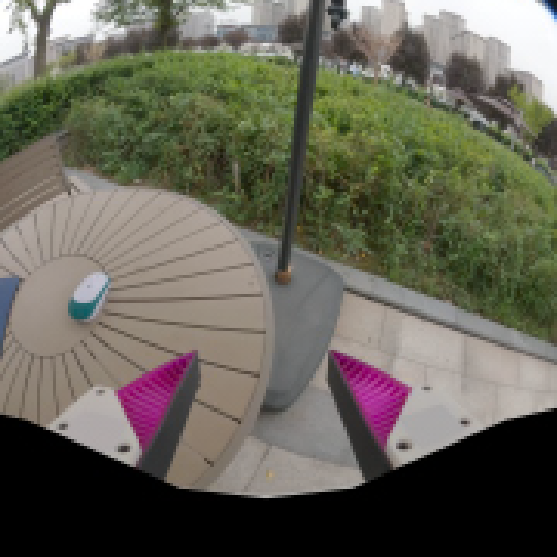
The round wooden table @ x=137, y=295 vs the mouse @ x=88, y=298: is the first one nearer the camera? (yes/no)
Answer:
No.
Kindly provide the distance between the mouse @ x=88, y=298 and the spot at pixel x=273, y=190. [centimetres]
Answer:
About 139 centimetres.
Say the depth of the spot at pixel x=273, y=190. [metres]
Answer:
About 1.59 metres.
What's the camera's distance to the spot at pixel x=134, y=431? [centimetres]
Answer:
About 8 centimetres.
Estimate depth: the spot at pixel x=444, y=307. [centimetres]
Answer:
About 150 centimetres.
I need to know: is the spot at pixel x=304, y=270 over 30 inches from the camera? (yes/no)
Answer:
Yes.
